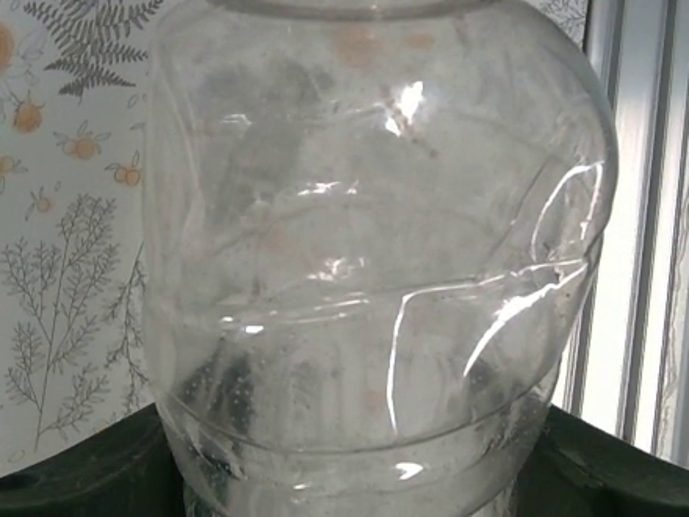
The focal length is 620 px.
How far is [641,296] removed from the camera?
13.33 inches

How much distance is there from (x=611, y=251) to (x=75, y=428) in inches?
12.81

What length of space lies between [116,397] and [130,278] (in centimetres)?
7.0

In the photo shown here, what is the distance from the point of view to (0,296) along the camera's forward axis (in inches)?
14.66

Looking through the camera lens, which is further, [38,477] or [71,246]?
[71,246]

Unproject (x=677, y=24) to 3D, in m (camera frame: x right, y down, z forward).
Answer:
(0.196, -0.138, 0.362)

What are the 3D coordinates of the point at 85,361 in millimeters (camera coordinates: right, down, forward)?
(-153, 61, 361)

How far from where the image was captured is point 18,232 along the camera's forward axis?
1.241 ft

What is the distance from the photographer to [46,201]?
380 mm

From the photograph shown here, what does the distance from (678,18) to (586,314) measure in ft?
0.605

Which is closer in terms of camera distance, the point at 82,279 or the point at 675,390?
the point at 675,390

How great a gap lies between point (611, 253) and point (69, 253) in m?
0.319

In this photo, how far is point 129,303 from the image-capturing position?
36.4 centimetres

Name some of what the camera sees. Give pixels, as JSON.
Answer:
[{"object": "colourless bottle", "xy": [376, 306]}]

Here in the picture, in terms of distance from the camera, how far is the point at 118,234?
0.372 m

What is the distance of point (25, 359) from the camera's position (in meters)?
0.365

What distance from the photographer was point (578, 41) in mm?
364
